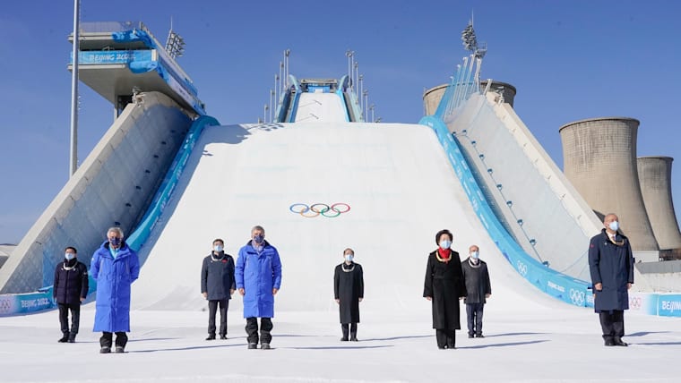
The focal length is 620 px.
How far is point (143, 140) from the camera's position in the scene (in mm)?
22781

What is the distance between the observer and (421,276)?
16.4 metres

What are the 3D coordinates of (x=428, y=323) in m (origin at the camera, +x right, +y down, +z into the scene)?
(1.52, 2.27, 10.70)

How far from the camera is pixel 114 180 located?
773 inches

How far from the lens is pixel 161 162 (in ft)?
78.3

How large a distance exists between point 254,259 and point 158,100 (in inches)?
765

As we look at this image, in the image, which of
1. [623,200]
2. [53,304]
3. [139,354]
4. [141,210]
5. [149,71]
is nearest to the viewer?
[139,354]

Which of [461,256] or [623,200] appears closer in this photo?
[461,256]

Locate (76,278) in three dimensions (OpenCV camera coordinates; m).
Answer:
(-3.77, 1.25, 8.90)

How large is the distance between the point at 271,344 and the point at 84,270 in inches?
131

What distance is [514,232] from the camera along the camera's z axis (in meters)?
19.0

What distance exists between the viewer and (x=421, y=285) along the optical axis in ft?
52.0

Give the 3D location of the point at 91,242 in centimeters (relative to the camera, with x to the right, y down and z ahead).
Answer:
(-692, 143, 1734)

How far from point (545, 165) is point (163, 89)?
1772 centimetres

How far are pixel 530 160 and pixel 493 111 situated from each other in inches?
162

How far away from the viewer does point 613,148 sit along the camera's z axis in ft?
109

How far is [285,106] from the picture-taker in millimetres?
48125

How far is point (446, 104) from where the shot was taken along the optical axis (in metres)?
29.5

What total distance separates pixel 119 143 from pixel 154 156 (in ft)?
9.28

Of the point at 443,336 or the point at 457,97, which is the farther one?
the point at 457,97

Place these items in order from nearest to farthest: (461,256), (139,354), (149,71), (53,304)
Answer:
(139,354), (53,304), (461,256), (149,71)

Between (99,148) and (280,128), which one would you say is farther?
(280,128)

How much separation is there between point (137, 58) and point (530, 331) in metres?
22.7
